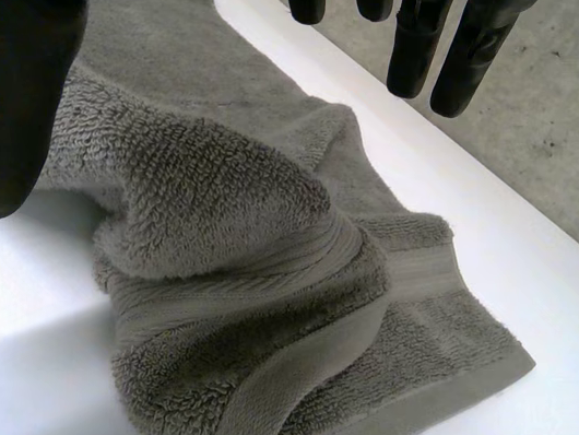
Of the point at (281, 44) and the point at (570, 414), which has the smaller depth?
point at (570, 414)
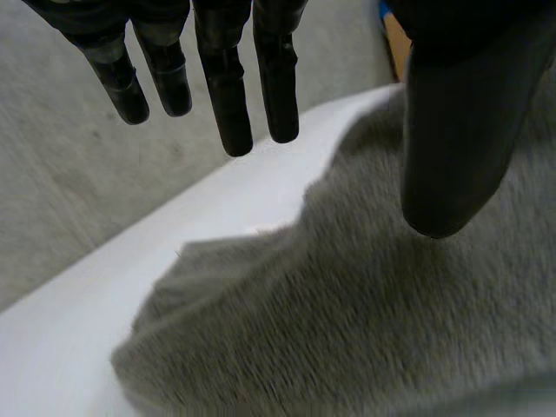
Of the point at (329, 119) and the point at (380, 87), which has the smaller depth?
point at (329, 119)
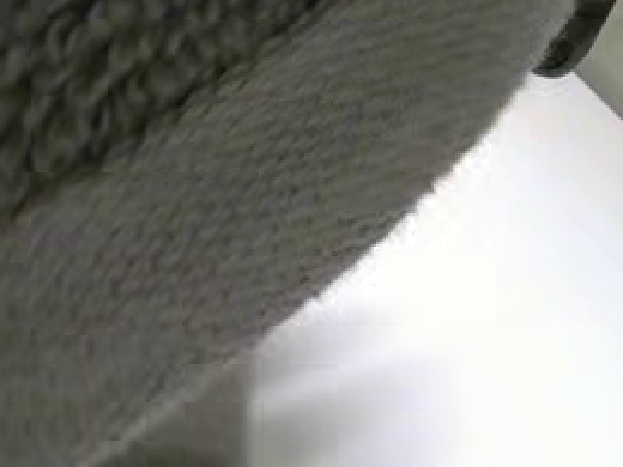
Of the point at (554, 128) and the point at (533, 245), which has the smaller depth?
point at (533, 245)
